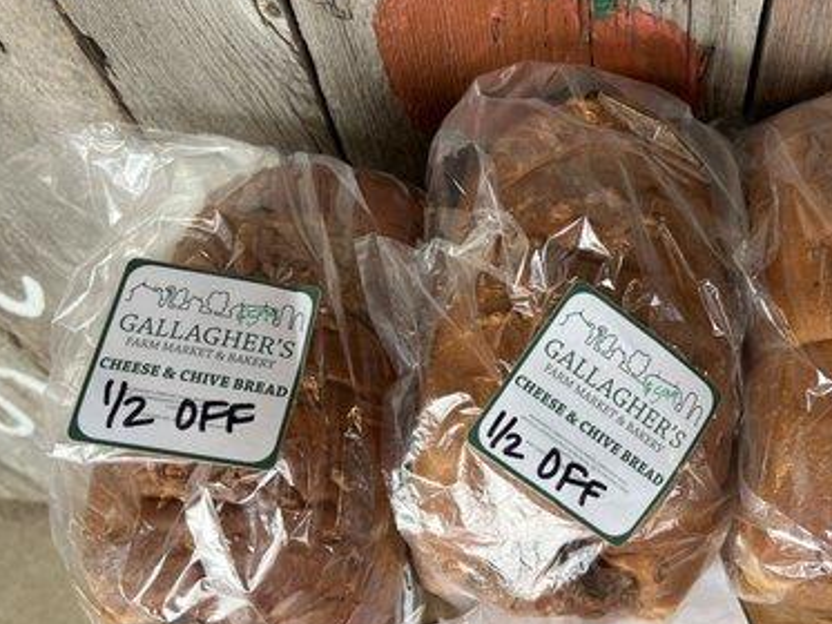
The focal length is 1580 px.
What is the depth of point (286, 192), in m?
0.69
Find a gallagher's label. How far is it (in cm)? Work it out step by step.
Location: (596, 415)
Endpoints: (583, 284), (610, 540)
Size in the image = √((610 - 583)² + (540 - 284)²) = 257 px
Real size ≈ 10.3 cm
Depth = focal length · real size / size in the image = 1580 · 10.3 / 257 = 63.3 cm
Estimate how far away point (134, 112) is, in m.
0.75
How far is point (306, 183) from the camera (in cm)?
69.0
